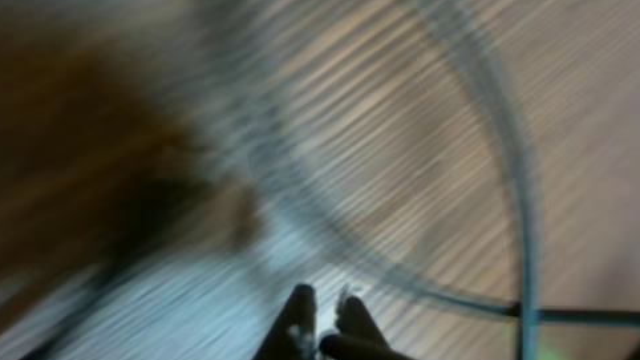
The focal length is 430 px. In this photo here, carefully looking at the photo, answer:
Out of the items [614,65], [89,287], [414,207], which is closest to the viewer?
[89,287]

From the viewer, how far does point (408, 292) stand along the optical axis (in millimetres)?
146

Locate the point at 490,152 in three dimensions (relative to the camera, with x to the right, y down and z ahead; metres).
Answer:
(0.057, -0.009, 0.142)

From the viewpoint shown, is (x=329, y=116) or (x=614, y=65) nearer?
(x=329, y=116)

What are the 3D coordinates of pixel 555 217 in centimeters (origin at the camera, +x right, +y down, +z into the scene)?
(9.7, 1.5, 17.4)

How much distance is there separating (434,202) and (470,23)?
0.055 metres

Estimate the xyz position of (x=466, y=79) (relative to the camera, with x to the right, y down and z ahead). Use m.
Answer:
(0.044, -0.030, 0.127)

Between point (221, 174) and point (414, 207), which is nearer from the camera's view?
point (221, 174)

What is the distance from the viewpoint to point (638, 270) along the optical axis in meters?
0.232

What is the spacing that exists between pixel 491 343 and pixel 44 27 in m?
0.189

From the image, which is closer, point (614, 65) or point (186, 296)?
point (186, 296)

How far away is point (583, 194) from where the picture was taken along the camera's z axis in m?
0.179

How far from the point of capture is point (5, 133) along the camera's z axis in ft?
0.260

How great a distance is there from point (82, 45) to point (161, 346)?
7.2 centimetres

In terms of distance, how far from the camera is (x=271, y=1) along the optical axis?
0.305 ft

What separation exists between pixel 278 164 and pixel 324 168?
13 millimetres

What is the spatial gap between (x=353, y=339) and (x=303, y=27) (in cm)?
6.7

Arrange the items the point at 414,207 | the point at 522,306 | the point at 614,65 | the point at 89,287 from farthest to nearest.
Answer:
the point at 522,306 > the point at 614,65 > the point at 414,207 > the point at 89,287

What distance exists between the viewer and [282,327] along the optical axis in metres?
0.077

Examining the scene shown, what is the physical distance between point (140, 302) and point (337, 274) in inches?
2.12

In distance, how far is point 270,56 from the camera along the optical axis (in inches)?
3.81

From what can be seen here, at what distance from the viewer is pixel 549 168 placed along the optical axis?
0.161 meters

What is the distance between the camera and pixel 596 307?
0.728 ft
